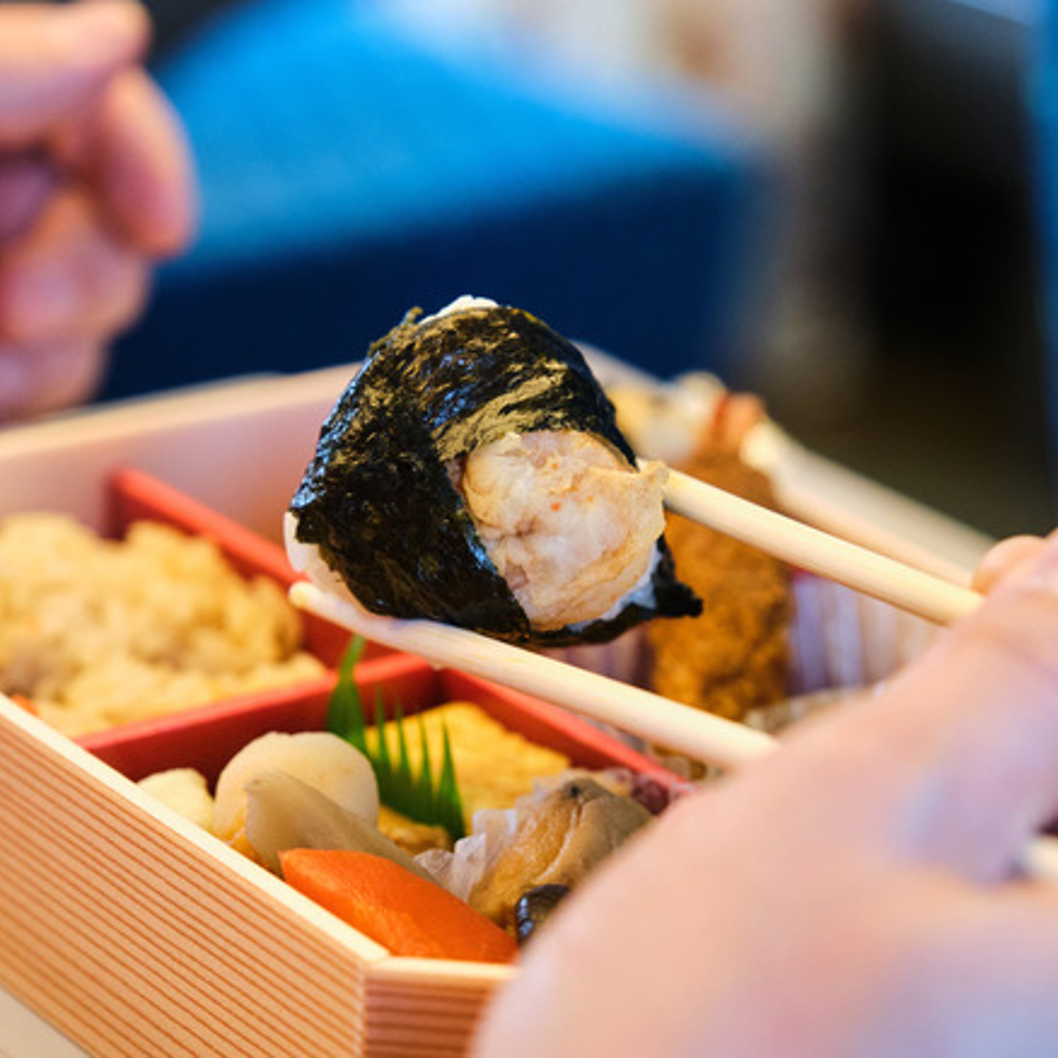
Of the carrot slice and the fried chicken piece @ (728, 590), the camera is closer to the carrot slice.
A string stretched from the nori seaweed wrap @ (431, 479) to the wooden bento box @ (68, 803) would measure 8.2 centimetres.
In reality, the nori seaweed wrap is 4.6 centimetres wide.
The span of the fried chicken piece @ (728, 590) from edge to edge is 2.8 centimetres.
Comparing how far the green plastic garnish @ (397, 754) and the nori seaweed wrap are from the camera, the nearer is the nori seaweed wrap.
